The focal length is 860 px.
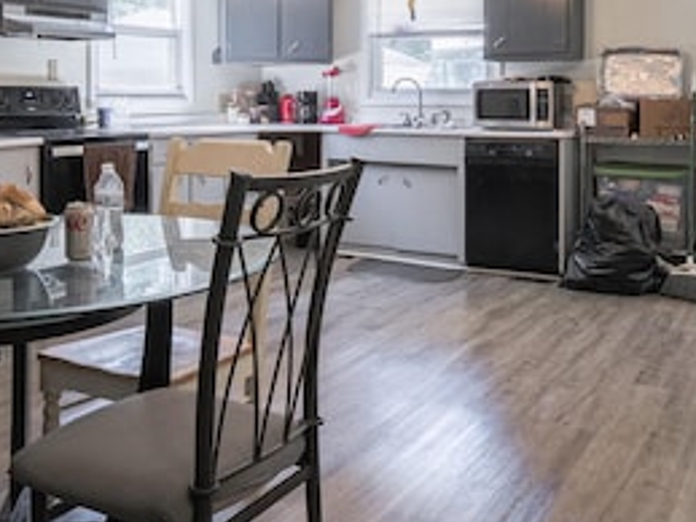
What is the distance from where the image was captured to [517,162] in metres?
5.26

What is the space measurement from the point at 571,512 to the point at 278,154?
135cm

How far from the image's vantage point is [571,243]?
5369 mm

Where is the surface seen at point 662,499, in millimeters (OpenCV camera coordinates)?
(890, 652, 2586)

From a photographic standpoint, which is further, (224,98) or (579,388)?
(224,98)

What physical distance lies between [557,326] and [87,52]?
325 cm

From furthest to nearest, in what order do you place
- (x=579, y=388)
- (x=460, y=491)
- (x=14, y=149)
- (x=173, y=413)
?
(x=14, y=149) > (x=579, y=388) > (x=460, y=491) > (x=173, y=413)

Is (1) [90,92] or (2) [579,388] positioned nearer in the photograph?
(2) [579,388]

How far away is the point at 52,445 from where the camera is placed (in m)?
1.74

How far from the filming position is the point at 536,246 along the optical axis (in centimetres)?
528

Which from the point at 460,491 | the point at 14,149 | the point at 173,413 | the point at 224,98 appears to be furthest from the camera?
the point at 224,98

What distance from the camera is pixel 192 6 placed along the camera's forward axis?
5987mm

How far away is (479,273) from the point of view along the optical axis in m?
5.49

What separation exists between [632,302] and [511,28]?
192 centimetres

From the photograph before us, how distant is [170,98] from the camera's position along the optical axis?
5.95 meters

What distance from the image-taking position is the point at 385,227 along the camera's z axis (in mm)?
5817

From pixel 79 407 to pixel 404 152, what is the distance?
3.13m

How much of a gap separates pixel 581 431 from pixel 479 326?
131 centimetres

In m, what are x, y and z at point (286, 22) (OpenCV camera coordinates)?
(-0.45, -1.74, 6.05)

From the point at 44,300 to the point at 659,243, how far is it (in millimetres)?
4264

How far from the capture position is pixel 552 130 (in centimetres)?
539

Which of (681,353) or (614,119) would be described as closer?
(681,353)

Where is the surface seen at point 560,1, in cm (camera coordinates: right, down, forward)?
(136, -167, 532)
